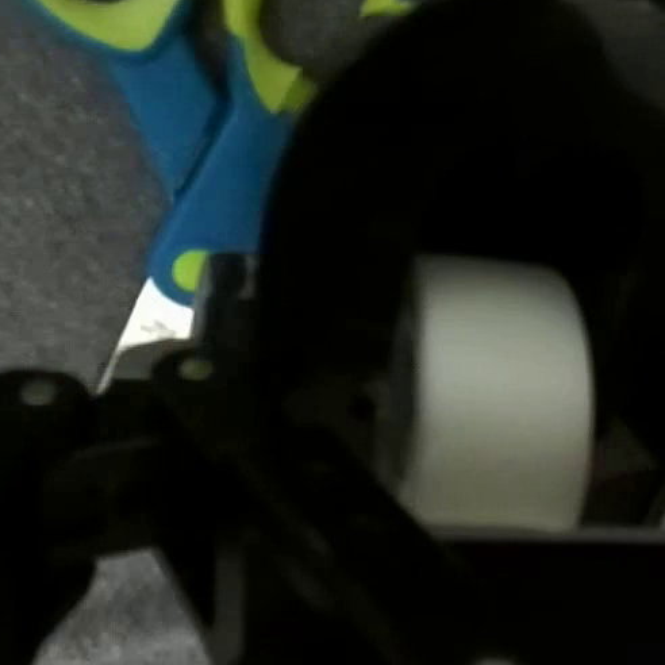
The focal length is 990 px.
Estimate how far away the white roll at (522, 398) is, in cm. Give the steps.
True span ≈ 2.2 cm
Edge pixels: (411, 388), (595, 405)
Span in the image = √((595 − 411)² + (405 − 388)²) = 185 px
Depth = focal length × true span / span in the image = 990 × 2.2 / 185 = 11.8 cm
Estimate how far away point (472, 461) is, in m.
0.115
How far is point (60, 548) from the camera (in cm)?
11.3
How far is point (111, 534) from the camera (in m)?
0.117
